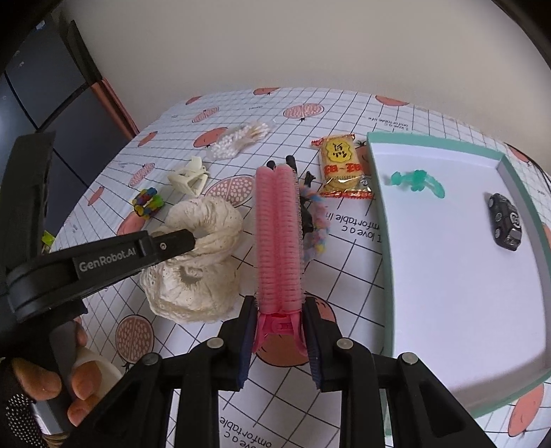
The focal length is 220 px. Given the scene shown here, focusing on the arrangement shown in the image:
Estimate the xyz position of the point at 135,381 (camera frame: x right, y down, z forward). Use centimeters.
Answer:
(-4.6, 4.9, 4.6)

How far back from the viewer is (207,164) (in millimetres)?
320

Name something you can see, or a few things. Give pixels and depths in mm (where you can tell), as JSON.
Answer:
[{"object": "black toy car", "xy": [505, 227]}, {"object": "tray", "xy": [383, 208], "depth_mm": 168}, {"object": "pink roller clip", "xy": [278, 240], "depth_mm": 111}, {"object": "green clip", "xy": [418, 181], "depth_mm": 190}]

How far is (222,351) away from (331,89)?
48.3 cm

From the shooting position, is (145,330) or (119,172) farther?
(119,172)

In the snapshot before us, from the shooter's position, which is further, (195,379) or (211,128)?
(211,128)

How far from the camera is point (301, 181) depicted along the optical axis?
248 millimetres

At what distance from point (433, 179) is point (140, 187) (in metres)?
0.453

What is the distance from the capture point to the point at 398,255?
0.545 feet

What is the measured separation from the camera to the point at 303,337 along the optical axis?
0.101 m

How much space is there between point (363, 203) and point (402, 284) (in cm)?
9.2

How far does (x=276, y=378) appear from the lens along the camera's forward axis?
135 millimetres

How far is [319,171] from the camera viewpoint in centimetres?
25.0

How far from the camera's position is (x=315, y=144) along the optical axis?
0.258 metres

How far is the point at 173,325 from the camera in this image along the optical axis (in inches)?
7.11

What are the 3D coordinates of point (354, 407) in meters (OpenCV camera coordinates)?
(0.022, 0.049, 0.040)

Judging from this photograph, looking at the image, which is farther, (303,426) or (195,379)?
(303,426)

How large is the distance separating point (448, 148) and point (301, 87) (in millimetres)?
348
